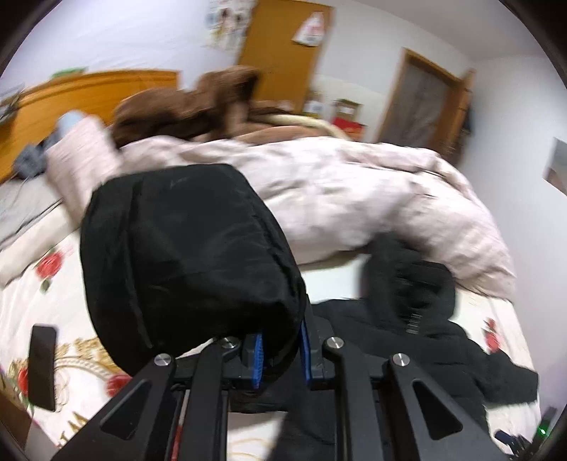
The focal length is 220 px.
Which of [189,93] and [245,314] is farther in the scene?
[189,93]

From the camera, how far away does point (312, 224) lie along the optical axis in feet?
1.339

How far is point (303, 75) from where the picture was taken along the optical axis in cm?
170.3

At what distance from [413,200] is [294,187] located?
14.53 inches

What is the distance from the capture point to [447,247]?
1.661 feet

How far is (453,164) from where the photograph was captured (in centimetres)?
188.6

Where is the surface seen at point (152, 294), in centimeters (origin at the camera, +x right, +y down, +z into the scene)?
(-5.7, 2.3, 8.4)

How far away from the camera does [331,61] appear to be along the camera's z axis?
1940 millimetres

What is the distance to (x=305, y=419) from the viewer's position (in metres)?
0.216

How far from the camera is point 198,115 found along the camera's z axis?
0.463m

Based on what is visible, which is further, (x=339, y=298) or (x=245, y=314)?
(x=339, y=298)

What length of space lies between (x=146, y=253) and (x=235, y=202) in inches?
2.04

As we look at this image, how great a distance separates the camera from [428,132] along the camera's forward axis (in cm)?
219.9

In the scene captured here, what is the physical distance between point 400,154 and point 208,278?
786 mm

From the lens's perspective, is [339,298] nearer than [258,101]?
Yes

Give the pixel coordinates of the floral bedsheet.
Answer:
(46,294)

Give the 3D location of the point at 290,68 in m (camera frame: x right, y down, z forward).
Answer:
(0.100, -1.760, 1.673)
